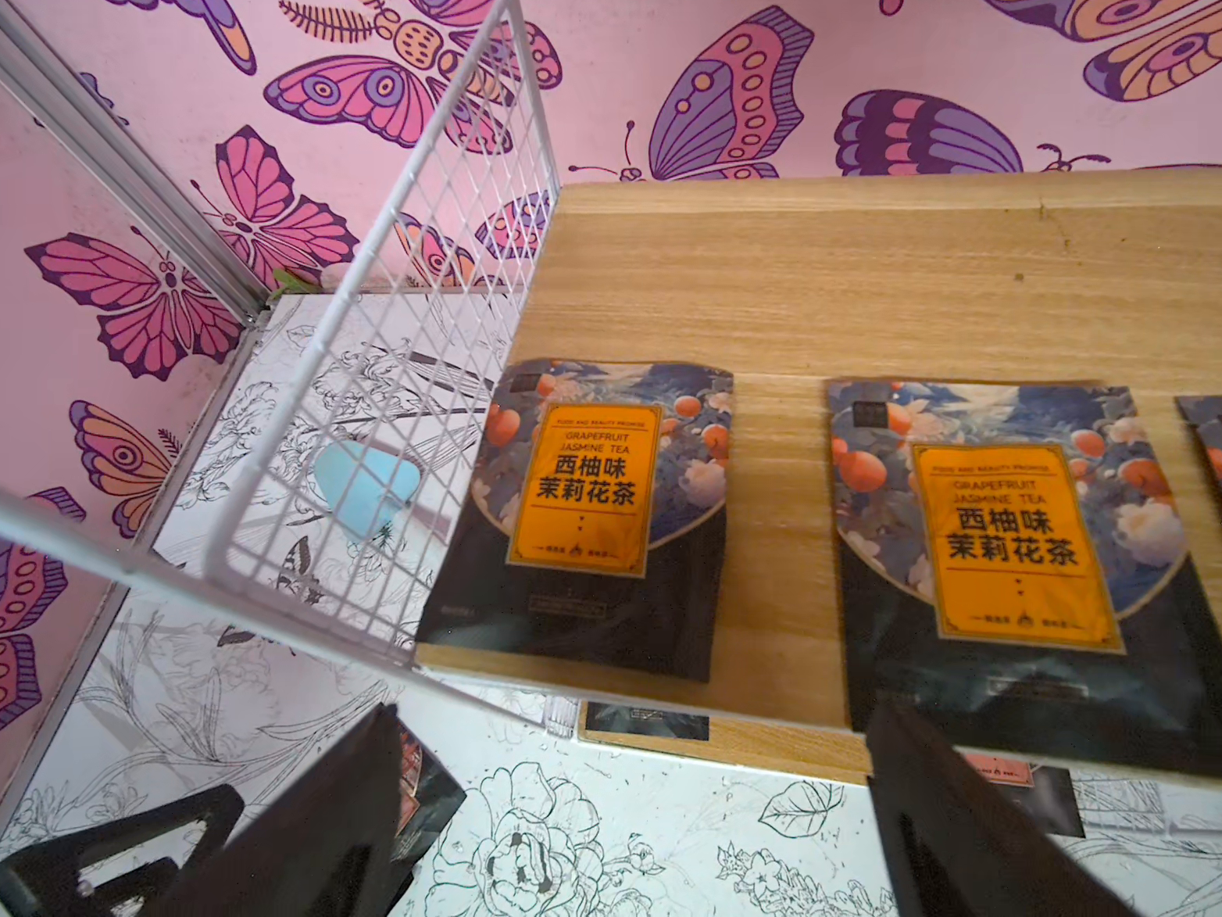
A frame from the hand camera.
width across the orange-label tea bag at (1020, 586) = 3.9 cm
